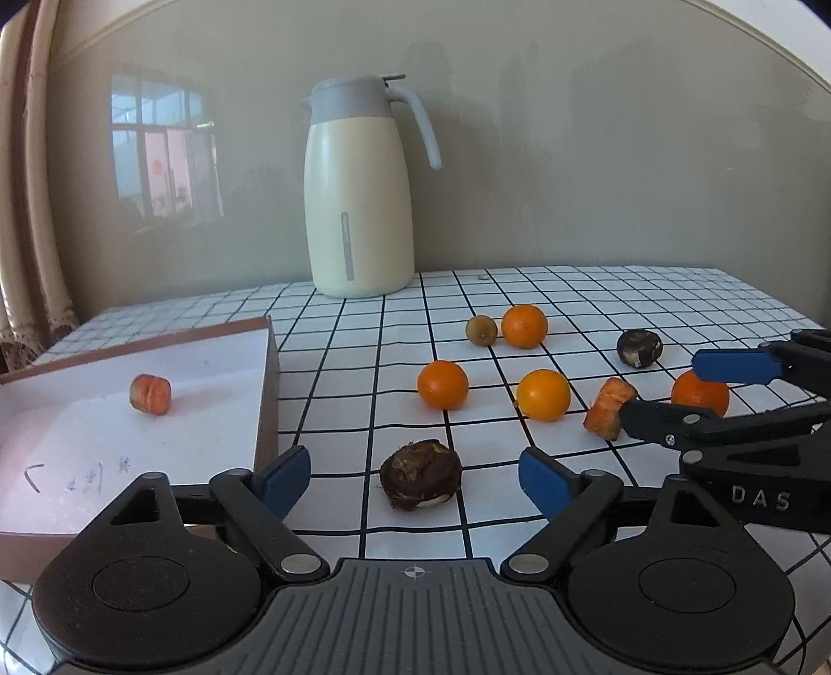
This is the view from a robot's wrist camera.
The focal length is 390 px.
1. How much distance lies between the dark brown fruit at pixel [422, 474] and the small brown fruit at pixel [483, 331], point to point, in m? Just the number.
0.175
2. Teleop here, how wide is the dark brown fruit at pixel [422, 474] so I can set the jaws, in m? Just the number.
0.041
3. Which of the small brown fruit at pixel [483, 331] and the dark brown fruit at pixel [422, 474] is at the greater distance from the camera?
small brown fruit
